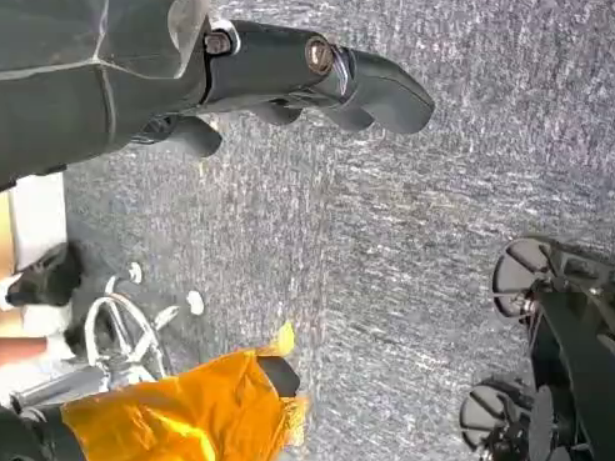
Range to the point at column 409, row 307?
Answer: 62.5 centimeters
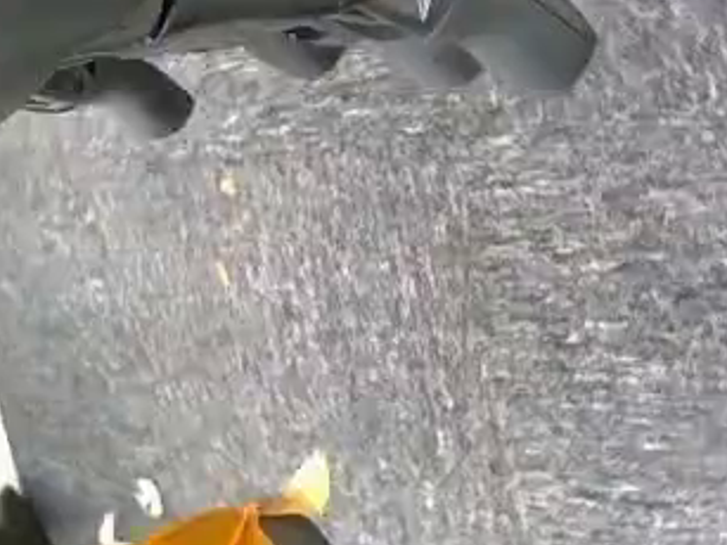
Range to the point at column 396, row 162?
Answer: 67.9 centimeters
